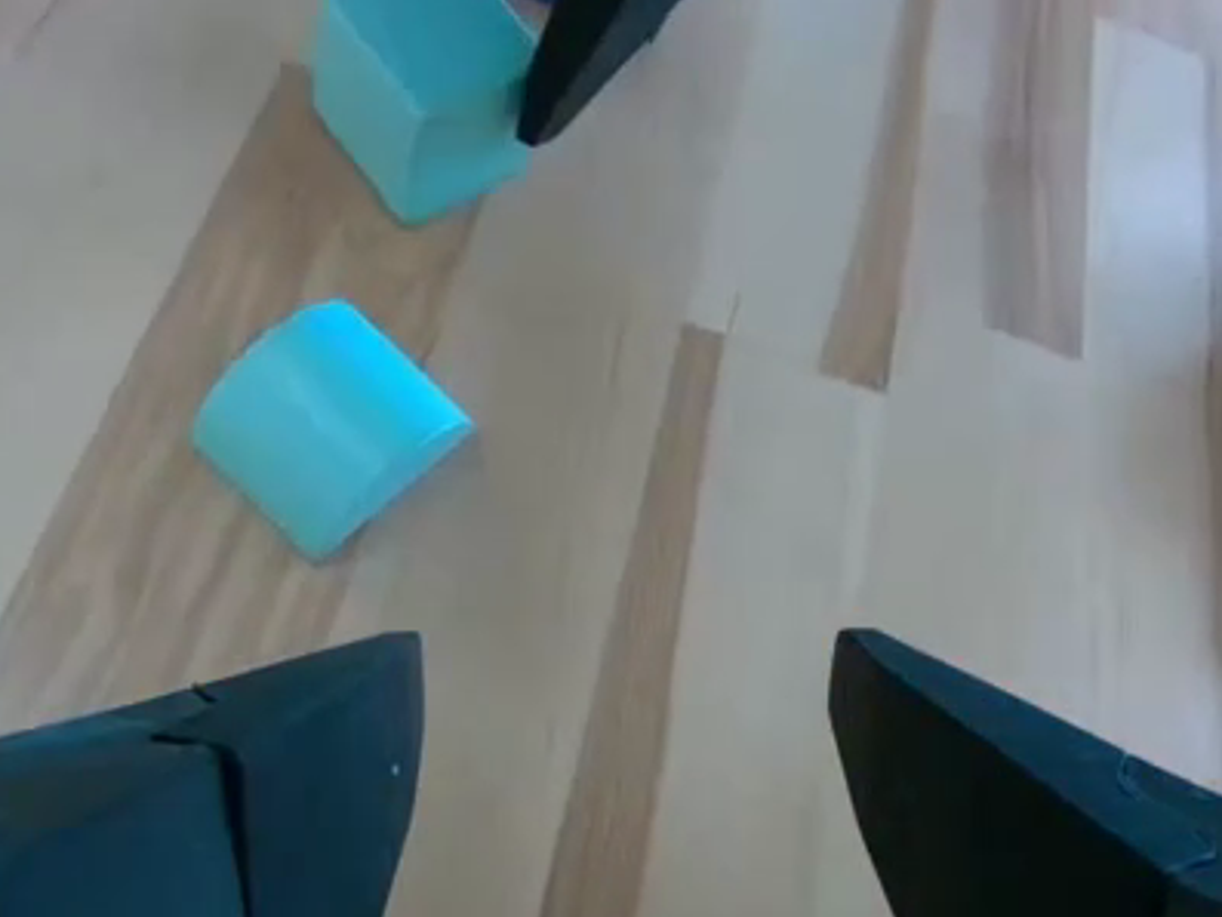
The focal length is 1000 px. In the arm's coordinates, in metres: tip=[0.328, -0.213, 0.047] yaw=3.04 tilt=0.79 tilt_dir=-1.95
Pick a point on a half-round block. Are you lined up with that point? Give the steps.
Half-round block: at (327, 426)
Where the gripper would land if lowered vertically: (508, 757)
Gap right in the image ≈ -0.034 m
Gap up in the image ≈ 0.048 m
Image right, in the arm's axes = (cos(yaw), sin(yaw)) = (cos(3.04), sin(3.04)) = (-0.995, 0.101)
Image up, in the arm's axes = (-sin(yaw), cos(yaw)) = (-0.101, -0.995)
Move = gap right * image right + gap up * image up = -0.034 * (-0.995, 0.101) + 0.048 * (-0.101, -0.995) = (0.029, -0.051) m
New position = tip + move = (0.328, -0.213) + (0.029, -0.051) = (0.357, -0.264) m
Distance to move = sqrt(0.029^2 + (-0.051)^2) = 0.059 m
Lined up (within 0.02 m)? 0.059 >= 0.02, so no
